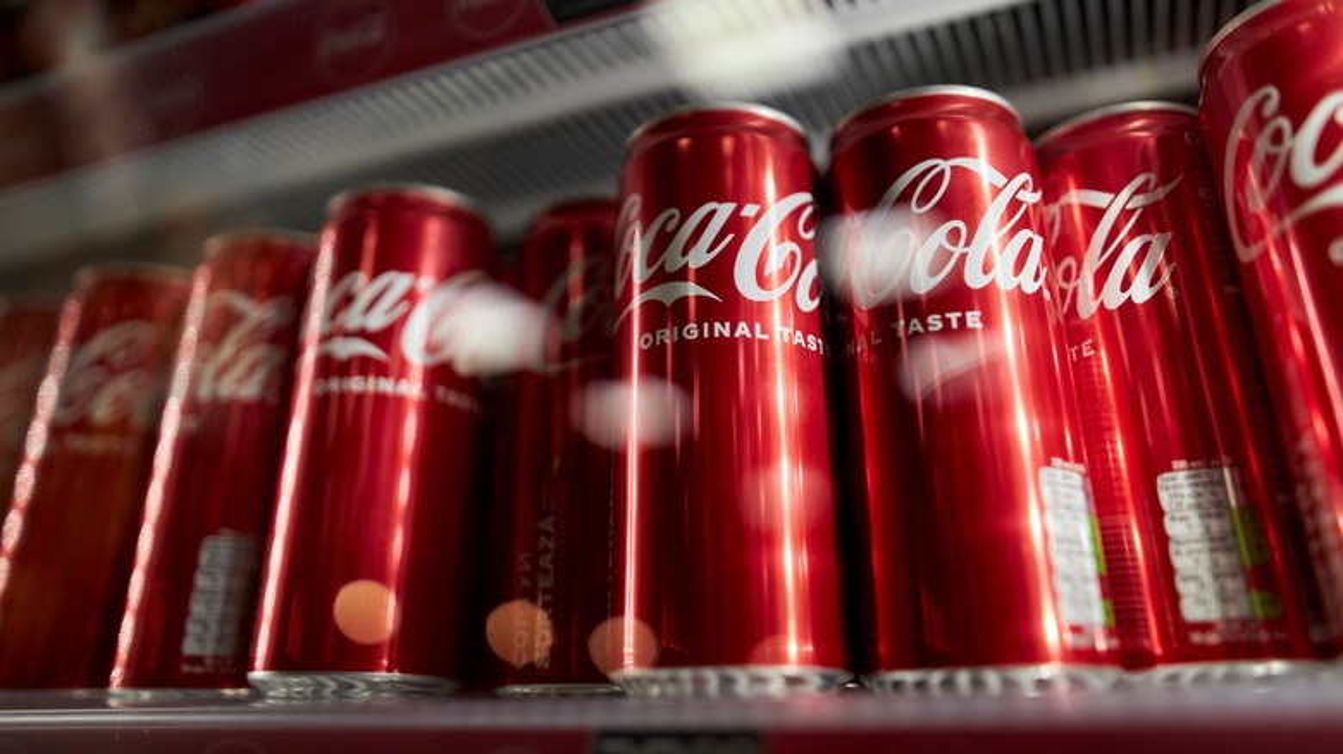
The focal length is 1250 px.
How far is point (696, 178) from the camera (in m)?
0.35
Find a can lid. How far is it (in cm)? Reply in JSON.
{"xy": [925, 93], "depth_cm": 34.9}
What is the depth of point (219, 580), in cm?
39.0
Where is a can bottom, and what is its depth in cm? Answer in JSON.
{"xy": [994, 680], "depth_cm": 29.0}
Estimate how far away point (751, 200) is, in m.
0.35
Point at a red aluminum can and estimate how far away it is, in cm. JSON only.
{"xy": [959, 407], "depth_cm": 31.2}
